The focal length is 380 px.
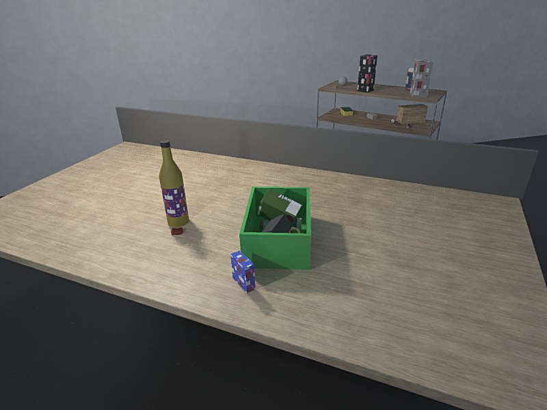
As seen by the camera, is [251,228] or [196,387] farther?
[196,387]

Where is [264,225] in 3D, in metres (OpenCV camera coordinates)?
(-0.031, 0.069, 1.247)

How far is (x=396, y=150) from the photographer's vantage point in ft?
5.05

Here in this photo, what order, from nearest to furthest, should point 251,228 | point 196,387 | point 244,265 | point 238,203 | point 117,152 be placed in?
1. point 244,265
2. point 251,228
3. point 238,203
4. point 196,387
5. point 117,152

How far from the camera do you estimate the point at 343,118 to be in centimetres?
239.1

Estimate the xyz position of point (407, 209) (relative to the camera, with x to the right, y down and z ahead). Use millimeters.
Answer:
(496, 16, 1385)

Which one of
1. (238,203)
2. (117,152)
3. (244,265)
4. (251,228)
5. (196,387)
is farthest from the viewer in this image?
(117,152)

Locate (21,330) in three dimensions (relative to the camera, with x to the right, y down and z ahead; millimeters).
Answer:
(-1276, 635, 1900)

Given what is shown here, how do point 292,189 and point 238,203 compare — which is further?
point 238,203

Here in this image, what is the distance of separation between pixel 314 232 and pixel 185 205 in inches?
17.83

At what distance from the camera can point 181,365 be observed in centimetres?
170.0

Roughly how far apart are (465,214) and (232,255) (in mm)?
866

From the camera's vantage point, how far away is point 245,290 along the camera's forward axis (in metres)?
1.01

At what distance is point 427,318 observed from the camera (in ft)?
3.02

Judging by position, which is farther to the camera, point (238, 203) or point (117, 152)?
point (117, 152)

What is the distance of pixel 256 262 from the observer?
109.3cm

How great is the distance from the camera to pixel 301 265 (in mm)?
1087

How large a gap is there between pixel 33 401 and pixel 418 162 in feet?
6.15

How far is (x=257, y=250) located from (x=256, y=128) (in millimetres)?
831

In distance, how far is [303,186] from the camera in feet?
5.15

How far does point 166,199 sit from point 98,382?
0.96 m

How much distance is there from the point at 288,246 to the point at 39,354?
1.47 metres

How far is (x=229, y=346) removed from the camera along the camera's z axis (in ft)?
5.86
